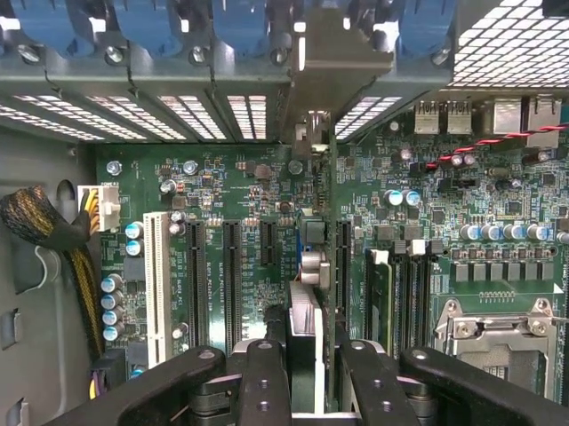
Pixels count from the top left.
how far between the CPU socket seen at (498, 329) and the surface at (430, 280)
Measure in centimeters.
=> 5.2 centimeters.
how far between the motherboard seen at (248, 190) and the silver end bracket seen at (342, 67)
Measure in centimeters.
=> 11.9 centimeters.
how far between the gpu seen at (308, 323) and the surface at (502, 401)
Measure in centimeters.
=> 5.9 centimeters.
how far between the surface at (23, 34) and the surface at (441, 166)
Measure in centimeters.
=> 19.1 centimeters.
how far between the surface at (221, 43) and the surface at (500, 355)
Measure in centimeters.
=> 22.5 centimeters.
Which one is closer to the lens, the gpu seen at (308, 323) or the CPU socket seen at (498, 329), in this image?
=> The gpu.
Find the depth of the silver end bracket seen at (342, 67). Measure in centimeters.
=> 8.3 centimeters.
Can you tell how far the surface at (441, 166) is from the camera? Measure in centimeters.
=> 19.8 centimeters.
